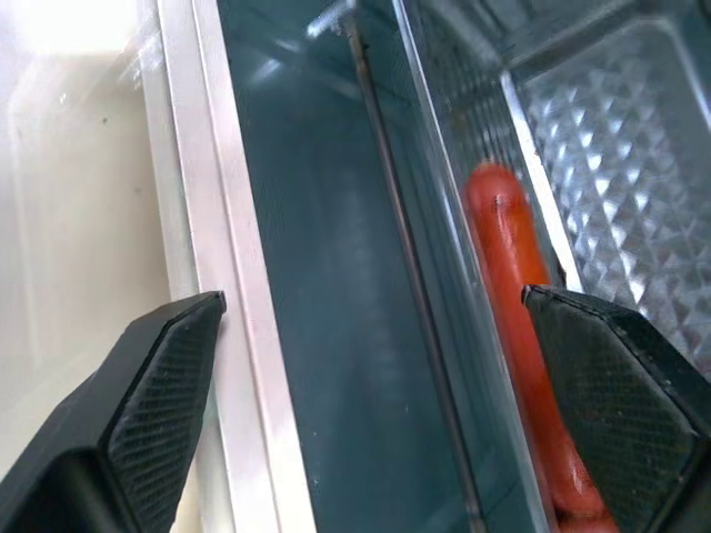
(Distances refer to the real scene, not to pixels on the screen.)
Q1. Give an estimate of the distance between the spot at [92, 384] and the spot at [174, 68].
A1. 0.091 metres

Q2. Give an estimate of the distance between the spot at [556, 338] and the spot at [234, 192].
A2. 0.082 metres

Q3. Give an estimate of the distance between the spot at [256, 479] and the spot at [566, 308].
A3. 0.074 metres

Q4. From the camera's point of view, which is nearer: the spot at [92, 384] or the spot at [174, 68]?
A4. the spot at [92, 384]

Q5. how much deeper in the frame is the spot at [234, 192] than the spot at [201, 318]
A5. 0.027 metres

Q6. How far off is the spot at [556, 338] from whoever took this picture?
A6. 0.089 metres

